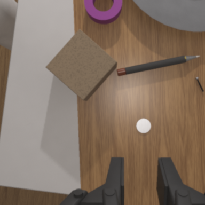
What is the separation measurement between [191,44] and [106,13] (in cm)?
14.2

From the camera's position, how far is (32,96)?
0.383 meters

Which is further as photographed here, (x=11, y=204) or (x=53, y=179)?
(x=11, y=204)

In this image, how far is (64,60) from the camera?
1.094 feet

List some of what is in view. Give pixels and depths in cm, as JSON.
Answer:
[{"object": "coin", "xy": [143, 125], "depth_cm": 37.0}, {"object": "marker", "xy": [155, 65], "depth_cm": 36.1}, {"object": "box", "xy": [82, 65], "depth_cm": 33.2}, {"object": "bolt", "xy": [199, 84], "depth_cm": 36.5}]

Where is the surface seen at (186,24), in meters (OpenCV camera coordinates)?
(0.127, -0.118, 0.352)

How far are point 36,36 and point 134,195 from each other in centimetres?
29.8

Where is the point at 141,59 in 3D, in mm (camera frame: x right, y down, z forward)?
(62, -68, 374)

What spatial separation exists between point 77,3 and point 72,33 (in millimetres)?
48

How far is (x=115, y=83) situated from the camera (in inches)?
14.79

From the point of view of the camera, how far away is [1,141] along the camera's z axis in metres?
0.385

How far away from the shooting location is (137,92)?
14.70 inches

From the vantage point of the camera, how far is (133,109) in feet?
1.225

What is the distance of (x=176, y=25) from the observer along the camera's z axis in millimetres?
351

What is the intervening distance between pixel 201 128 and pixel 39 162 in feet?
0.860

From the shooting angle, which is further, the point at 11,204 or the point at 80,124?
the point at 11,204

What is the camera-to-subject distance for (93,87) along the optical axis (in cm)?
33.1

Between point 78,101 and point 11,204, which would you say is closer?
point 78,101
